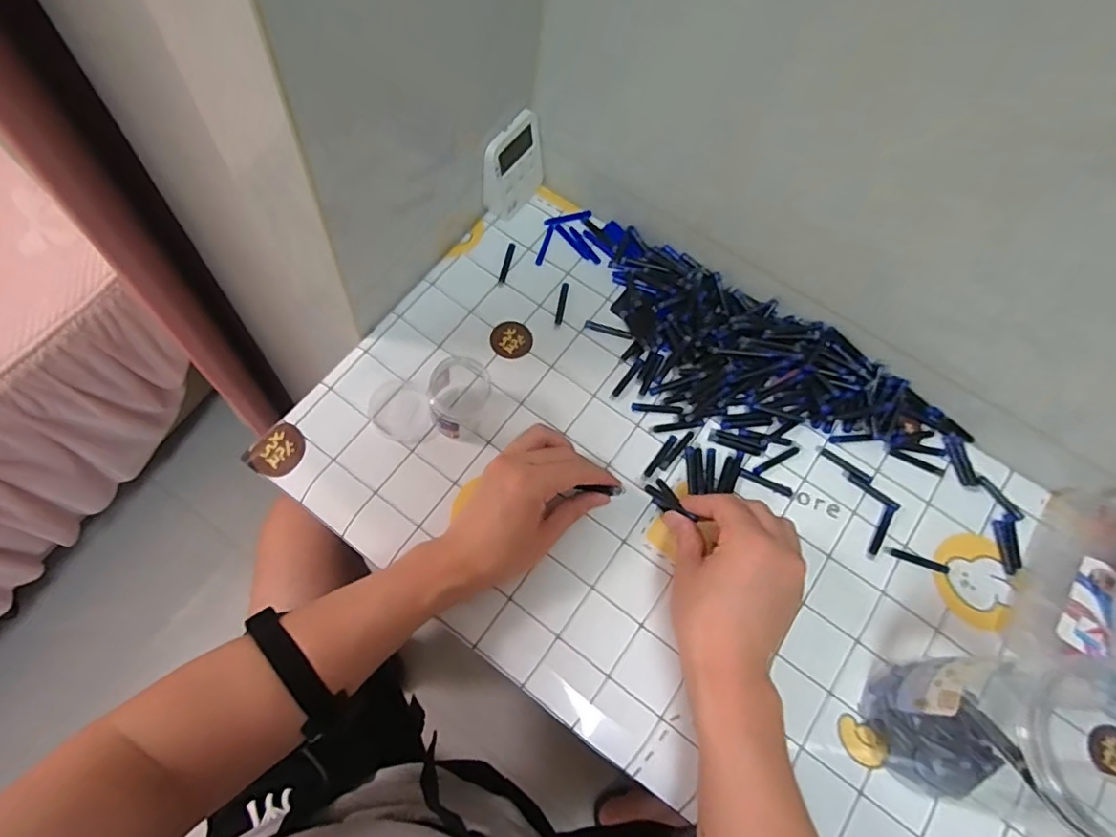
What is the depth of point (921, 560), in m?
0.48
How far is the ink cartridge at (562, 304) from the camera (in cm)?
55.6
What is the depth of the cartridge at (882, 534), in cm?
49.1
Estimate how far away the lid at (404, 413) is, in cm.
50.5
